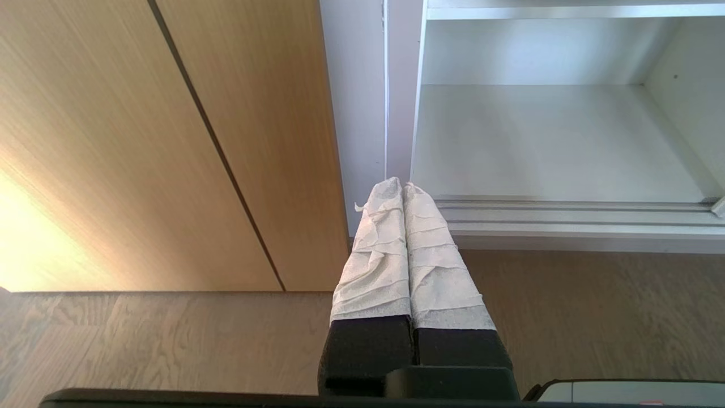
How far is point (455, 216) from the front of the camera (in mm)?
931

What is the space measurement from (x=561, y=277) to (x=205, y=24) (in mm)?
910

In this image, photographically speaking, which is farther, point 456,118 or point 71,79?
point 456,118

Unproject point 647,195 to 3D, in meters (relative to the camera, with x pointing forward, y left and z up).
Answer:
(0.952, -0.734, 0.036)

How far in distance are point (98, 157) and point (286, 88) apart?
1.017ft

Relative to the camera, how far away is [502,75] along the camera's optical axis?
124.4 centimetres

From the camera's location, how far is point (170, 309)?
87.4 centimetres

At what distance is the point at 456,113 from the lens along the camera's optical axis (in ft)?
3.854

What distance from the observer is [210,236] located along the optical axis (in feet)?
2.251

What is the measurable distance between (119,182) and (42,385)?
570 millimetres

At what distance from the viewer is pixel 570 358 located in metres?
0.788

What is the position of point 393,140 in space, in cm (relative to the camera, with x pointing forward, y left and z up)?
(67.6, -5.4, 12.6)

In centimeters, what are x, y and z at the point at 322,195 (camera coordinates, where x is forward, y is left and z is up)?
(59.6, 6.7, 2.2)

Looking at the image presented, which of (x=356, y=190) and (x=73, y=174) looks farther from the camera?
(x=356, y=190)

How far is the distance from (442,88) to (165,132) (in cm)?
98.1

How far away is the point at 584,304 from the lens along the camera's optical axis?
86.4 cm

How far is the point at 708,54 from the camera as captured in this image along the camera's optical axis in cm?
98.4

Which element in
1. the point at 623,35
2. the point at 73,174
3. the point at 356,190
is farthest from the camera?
the point at 623,35

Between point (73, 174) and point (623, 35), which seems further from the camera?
point (623, 35)

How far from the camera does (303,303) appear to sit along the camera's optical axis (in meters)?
0.880

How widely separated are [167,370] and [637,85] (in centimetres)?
162.6

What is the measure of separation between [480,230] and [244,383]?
25.18 inches

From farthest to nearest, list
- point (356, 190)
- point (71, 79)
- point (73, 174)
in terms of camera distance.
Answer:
point (356, 190)
point (73, 174)
point (71, 79)
